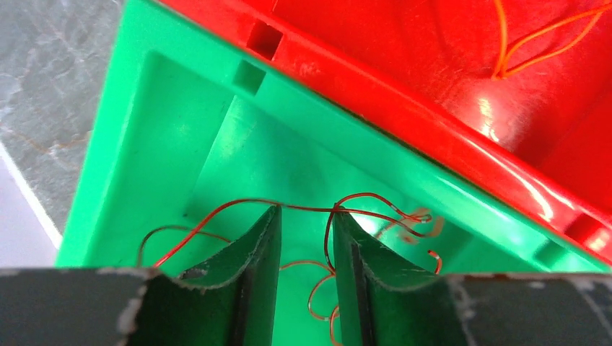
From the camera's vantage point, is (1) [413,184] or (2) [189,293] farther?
(1) [413,184]

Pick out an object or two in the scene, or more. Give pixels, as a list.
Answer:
- orange cable (503, 43)
- red cable (226, 205)

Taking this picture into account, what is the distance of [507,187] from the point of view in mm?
76

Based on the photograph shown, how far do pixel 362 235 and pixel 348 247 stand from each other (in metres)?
0.012

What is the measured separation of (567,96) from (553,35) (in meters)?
0.027

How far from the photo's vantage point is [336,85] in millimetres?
74

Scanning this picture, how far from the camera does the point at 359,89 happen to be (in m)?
0.074

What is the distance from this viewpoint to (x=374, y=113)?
0.076 meters

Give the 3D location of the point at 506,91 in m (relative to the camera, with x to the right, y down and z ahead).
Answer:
(0.088, -0.036, 0.138)

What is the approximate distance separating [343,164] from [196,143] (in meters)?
0.072

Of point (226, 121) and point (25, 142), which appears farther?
point (25, 142)

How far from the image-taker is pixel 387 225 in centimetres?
16.8

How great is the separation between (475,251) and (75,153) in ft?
0.757

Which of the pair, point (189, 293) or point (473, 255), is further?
point (473, 255)

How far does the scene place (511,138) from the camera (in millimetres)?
144

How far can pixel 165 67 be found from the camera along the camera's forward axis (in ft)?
0.281

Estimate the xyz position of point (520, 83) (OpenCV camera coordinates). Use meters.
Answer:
(0.092, -0.040, 0.136)

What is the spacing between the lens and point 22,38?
165mm
